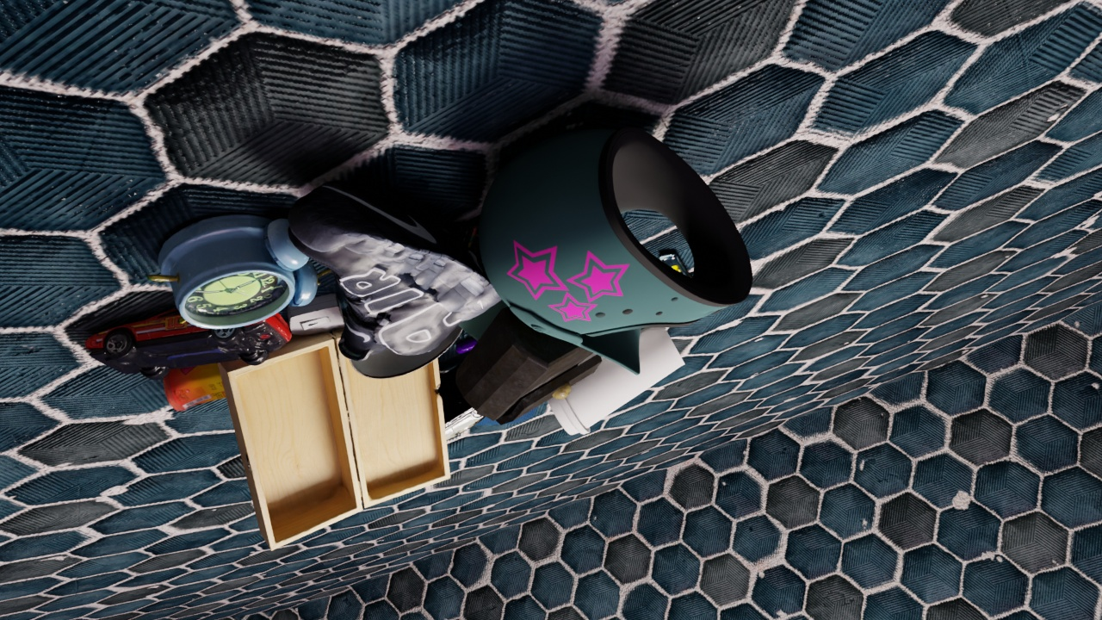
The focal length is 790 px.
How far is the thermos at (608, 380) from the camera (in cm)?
131.2
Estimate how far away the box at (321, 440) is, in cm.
97.1
